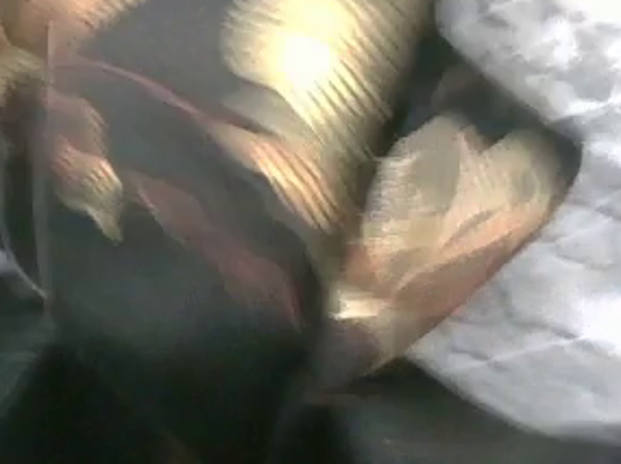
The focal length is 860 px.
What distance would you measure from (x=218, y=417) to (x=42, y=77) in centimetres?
4.3

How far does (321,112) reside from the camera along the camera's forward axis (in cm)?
9.0

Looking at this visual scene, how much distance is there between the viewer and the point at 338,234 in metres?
0.09

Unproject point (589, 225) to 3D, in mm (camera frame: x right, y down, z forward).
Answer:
(43, -1, 137)

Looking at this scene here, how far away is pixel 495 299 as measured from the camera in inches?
5.70

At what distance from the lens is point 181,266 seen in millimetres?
93

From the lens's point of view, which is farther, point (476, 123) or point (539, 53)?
point (539, 53)

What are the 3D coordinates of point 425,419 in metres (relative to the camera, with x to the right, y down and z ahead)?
(0.011, 0.017, 0.082)

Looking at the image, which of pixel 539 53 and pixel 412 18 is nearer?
pixel 412 18

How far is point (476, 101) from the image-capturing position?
10.4 cm

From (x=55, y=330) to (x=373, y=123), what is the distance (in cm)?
4.5

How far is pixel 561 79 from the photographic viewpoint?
131 millimetres

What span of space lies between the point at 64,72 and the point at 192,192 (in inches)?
0.76

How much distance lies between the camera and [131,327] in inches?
3.70

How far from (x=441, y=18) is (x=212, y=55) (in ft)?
0.18

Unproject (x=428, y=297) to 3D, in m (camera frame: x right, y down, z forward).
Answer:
(0.013, 0.007, 0.100)

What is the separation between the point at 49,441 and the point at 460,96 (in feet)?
0.22

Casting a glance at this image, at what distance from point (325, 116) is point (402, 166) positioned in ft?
0.04

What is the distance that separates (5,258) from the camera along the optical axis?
0.369 ft

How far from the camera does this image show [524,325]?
14.5cm
